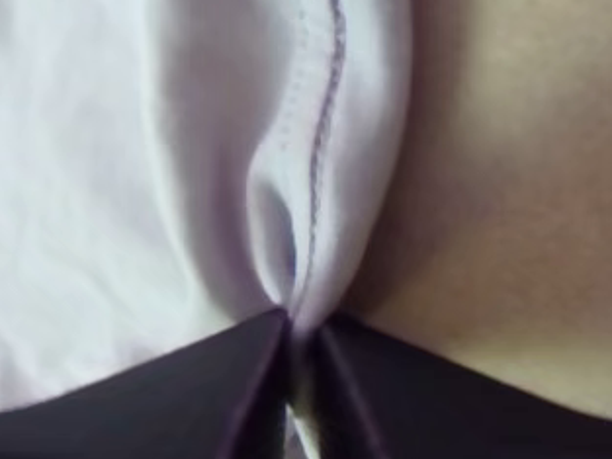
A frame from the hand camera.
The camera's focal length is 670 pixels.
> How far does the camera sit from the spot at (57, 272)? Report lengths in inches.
Roughly 5.8 in
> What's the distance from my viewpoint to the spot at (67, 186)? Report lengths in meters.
Roughly 0.138 m
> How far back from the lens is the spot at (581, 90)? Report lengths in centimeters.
Roughly 8.6 cm
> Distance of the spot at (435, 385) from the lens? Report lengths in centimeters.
Roughly 6.7 cm
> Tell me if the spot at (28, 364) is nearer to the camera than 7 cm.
No
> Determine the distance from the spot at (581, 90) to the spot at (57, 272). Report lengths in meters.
Roughly 0.117 m
